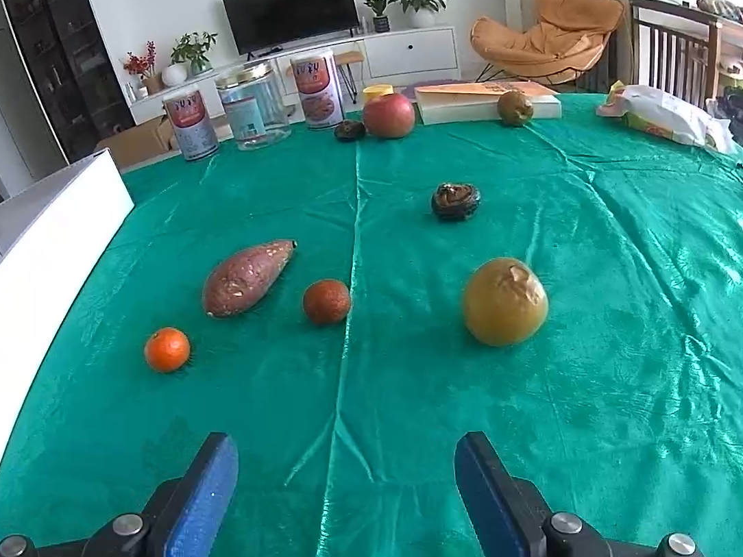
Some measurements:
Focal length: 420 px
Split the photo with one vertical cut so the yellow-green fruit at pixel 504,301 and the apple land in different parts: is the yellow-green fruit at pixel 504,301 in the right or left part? right
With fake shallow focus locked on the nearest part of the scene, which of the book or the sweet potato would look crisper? the sweet potato
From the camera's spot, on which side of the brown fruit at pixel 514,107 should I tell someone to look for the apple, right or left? left
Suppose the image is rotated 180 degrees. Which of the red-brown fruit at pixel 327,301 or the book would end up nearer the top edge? the red-brown fruit
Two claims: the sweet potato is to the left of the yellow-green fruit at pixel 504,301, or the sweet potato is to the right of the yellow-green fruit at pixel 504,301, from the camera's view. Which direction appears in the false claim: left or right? right
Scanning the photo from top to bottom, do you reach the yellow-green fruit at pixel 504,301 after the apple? yes
